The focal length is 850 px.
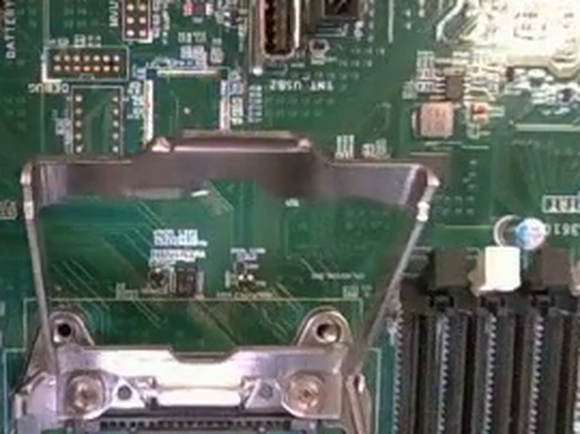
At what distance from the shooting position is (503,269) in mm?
169

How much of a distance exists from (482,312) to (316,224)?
0.122 ft

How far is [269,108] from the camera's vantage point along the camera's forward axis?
179mm

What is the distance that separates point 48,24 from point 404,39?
72 millimetres

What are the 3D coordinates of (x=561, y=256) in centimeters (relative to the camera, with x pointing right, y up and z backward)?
(5.1, -0.8, -17.2)

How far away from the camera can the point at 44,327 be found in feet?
0.554

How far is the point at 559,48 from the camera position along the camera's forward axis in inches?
7.50

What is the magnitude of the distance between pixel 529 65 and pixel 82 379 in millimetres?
112

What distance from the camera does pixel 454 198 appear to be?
7.35 inches

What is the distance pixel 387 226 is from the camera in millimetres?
184

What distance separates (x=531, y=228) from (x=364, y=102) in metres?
0.042

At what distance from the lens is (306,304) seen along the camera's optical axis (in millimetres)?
181

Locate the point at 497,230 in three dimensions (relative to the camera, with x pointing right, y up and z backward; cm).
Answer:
(4.3, -0.4, -18.9)

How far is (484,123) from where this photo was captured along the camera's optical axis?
0.615 ft

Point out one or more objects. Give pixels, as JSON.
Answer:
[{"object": "cpu cover", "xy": [233, 155]}]
